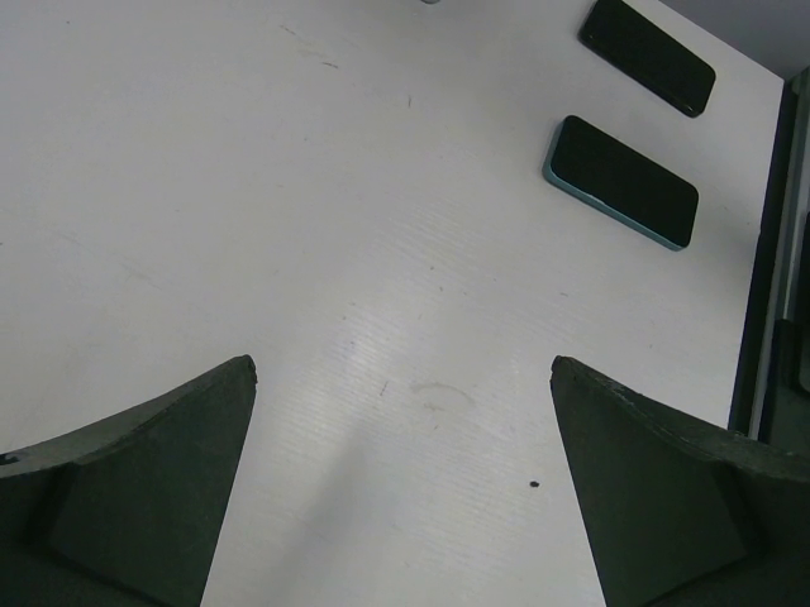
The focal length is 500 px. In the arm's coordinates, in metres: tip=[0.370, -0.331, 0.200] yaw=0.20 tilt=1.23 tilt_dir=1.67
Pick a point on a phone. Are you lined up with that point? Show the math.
Phone: pixel (589, 163)
Going straight down, the gripper lands at: (326, 429)
Error right in the picture: about 0.208 m
Error up in the picture: about 0.222 m
Picture right, in the arm's axes = (cos(yaw), sin(yaw)) = (cos(0.20), sin(0.20)) = (0.980, 0.199)
Picture up, in the arm's axes = (-sin(yaw), cos(yaw)) = (-0.199, 0.980)
Move = error right * picture right + error up * picture up = 0.208 * (0.980, 0.199) + 0.222 * (-0.199, 0.980) = (0.160, 0.259) m
Goal = tip + move = (0.370, -0.331) + (0.160, 0.259) = (0.530, -0.072) m
Distance to move = sqrt(0.160^2 + 0.259^2) = 0.304 m
Lined up (within 0.02 m)? 0.304 >= 0.02, so no
